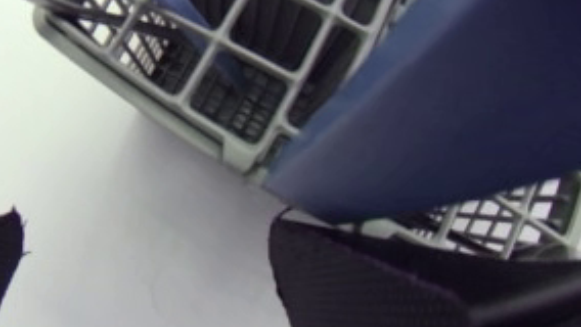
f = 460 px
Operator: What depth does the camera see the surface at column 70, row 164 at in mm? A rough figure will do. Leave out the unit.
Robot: 205
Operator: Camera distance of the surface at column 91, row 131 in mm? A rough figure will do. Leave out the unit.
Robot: 208
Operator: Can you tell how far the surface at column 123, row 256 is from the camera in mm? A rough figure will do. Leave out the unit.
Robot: 207
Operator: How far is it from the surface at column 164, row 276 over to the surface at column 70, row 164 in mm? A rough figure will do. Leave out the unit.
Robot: 71
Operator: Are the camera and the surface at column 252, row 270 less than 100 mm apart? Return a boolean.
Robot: False
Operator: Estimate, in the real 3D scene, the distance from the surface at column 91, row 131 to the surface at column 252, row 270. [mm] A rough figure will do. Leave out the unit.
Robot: 103
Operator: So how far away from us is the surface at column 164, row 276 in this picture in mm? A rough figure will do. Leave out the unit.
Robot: 209
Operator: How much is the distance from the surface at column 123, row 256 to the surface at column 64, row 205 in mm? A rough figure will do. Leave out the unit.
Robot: 38
